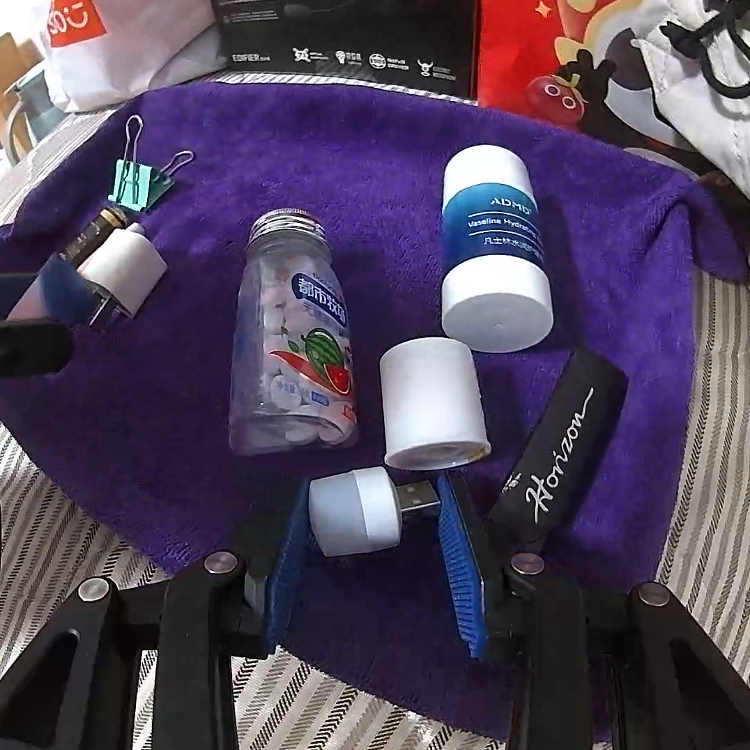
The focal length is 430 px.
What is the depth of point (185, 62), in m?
0.27
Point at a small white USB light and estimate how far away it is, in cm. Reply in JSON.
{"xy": [356, 511], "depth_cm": 10.5}
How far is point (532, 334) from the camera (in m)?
0.13
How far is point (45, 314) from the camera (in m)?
0.11
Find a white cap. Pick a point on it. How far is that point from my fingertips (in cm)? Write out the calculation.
Where the fingertips would meet: pixel (378, 490), depth ≈ 12.9 cm
White cap: pixel (431, 403), depth ≈ 11.0 cm
Forward = object depth - fingertip depth = 11.0 - 12.9 = -1.9 cm
Right of the fingertips ≈ 1.3 cm
Down from the fingertips ≈ -2.8 cm
Straight-line distance = sqrt(forward^2 + right^2 + down^2) = sqrt((-1.9)^2 + 1.3^2 + (-2.8)^2) = 3.6 cm
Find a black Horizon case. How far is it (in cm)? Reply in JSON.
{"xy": [565, 441], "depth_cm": 11.7}
